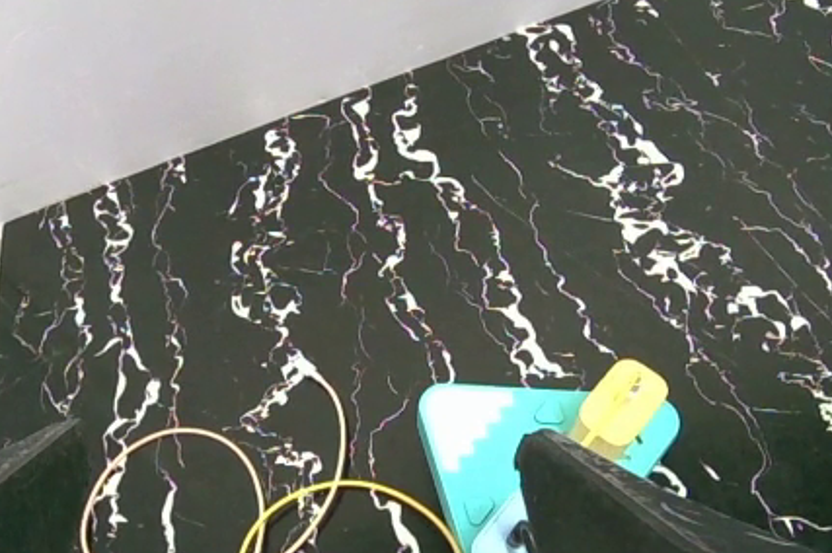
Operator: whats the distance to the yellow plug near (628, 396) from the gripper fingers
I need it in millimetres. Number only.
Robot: 252
